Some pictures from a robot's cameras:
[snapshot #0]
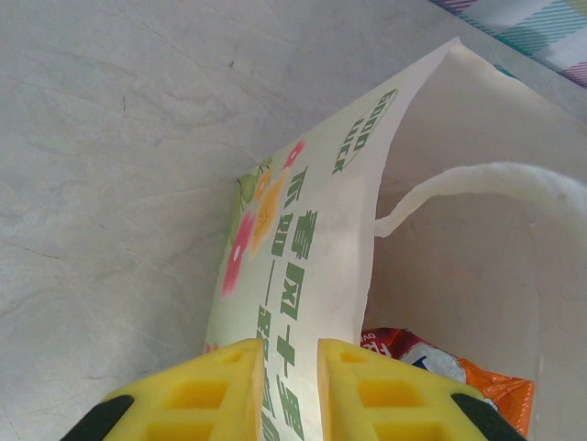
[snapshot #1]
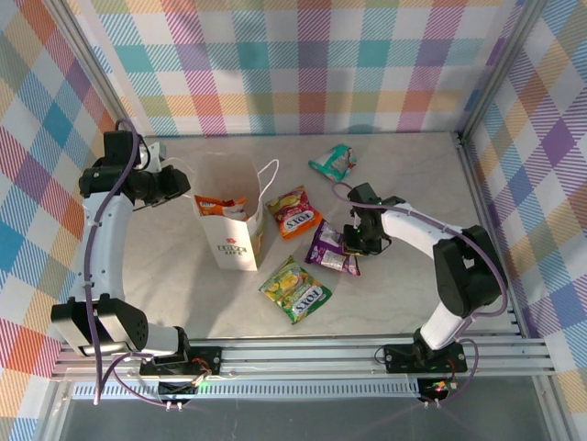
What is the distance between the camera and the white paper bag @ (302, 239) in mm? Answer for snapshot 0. 146
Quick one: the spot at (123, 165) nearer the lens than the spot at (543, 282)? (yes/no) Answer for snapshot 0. no
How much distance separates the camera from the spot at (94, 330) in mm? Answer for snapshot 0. 294
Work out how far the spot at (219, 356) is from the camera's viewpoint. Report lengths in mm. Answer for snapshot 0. 78
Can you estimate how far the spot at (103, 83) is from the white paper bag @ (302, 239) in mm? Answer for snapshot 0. 265
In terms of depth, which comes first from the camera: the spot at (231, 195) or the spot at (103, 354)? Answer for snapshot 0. spot at (103, 354)
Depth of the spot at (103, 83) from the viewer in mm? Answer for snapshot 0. 310
